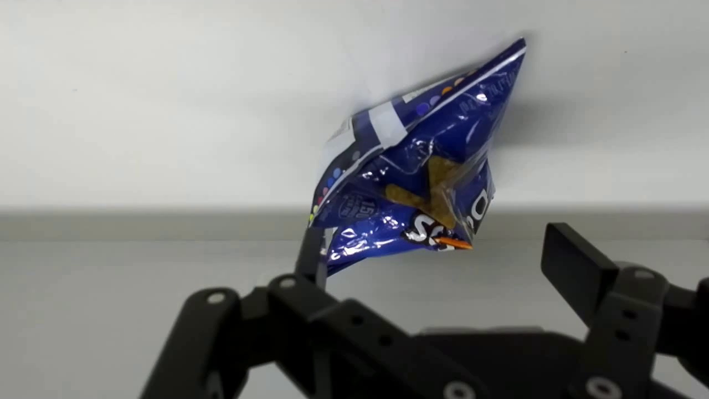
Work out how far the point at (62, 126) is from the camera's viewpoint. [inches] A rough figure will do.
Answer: 11 in.
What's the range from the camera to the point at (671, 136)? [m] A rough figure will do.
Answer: 0.27 m.
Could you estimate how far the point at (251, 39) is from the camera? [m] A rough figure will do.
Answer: 0.22 m.
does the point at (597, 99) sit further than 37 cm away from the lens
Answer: No.
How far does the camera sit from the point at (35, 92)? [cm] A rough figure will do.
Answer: 26 cm.
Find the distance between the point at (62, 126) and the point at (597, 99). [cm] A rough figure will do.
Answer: 35 cm.
